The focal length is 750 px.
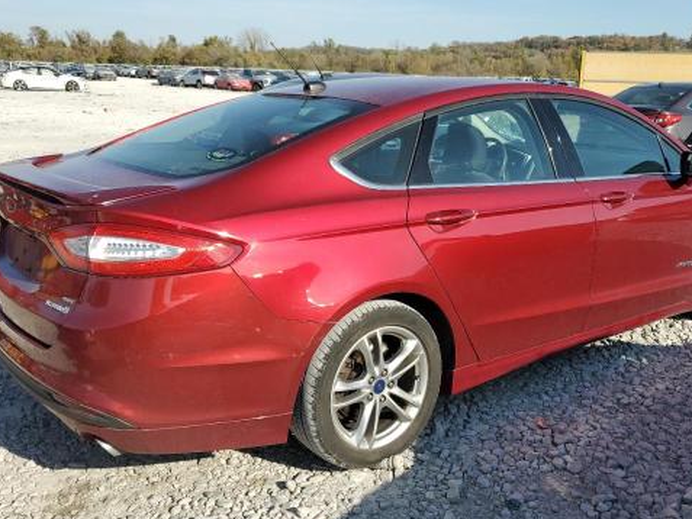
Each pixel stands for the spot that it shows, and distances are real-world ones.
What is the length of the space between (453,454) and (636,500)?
2.59 feet

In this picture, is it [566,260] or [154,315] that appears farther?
[566,260]

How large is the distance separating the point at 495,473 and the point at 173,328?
152 centimetres

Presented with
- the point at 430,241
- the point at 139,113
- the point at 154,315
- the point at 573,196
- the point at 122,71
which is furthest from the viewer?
the point at 122,71

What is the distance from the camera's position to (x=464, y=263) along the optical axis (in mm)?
3267

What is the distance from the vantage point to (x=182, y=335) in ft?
8.73

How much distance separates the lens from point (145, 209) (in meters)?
2.68

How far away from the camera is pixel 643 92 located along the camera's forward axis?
12.7m

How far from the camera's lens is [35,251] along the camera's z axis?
2.98 meters

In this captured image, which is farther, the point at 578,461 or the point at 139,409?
the point at 578,461

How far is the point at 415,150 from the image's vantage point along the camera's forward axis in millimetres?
3290

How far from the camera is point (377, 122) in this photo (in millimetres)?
3220

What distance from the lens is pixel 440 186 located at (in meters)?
3.29

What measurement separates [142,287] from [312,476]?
1143 mm

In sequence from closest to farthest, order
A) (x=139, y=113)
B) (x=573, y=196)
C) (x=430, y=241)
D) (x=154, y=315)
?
(x=154, y=315)
(x=430, y=241)
(x=573, y=196)
(x=139, y=113)

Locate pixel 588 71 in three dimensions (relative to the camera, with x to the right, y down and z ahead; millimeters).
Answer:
(7461, -5788, 22886)

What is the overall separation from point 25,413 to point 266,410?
4.90 ft

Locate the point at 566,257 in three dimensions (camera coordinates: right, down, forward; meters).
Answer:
(1.08, -0.01, 3.66)

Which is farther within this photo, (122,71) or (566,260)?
(122,71)

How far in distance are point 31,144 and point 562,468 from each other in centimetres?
1467

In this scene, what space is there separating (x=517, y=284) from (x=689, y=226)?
1564 mm

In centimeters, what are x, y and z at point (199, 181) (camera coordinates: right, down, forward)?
(-55, -29, 288)

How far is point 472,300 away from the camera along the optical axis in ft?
11.0
